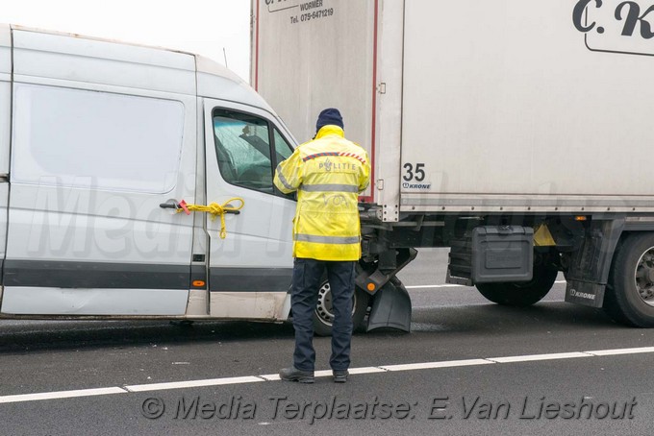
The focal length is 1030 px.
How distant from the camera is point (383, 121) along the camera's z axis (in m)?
8.32

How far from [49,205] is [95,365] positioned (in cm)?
123

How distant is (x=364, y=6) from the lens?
8367mm

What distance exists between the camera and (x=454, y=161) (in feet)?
28.5

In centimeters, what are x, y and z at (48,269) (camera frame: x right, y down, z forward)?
(-205, 38, 755)

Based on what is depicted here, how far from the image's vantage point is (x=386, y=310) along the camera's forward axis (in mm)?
8953

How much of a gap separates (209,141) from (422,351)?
94.3 inches

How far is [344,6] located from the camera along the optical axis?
858 cm

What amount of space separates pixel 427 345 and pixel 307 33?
9.74 ft

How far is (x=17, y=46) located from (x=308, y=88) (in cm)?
273

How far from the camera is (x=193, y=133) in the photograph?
8039 mm

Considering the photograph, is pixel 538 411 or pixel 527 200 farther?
pixel 527 200

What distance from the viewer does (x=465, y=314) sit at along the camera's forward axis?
10.7 metres

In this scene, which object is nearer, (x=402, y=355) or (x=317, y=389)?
(x=317, y=389)

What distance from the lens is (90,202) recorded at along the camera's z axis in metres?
7.66

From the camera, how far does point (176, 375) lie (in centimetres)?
706

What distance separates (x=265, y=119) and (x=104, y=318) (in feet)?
6.78

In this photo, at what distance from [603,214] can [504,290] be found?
205cm

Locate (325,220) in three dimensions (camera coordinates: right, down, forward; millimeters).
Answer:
(-10, 16, 6914)

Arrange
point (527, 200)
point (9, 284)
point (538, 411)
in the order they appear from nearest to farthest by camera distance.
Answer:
1. point (538, 411)
2. point (9, 284)
3. point (527, 200)

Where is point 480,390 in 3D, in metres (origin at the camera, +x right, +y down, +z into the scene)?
(1.02, 1.15, 6.82)

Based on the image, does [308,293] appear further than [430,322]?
No

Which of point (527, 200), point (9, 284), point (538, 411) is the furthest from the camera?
point (527, 200)
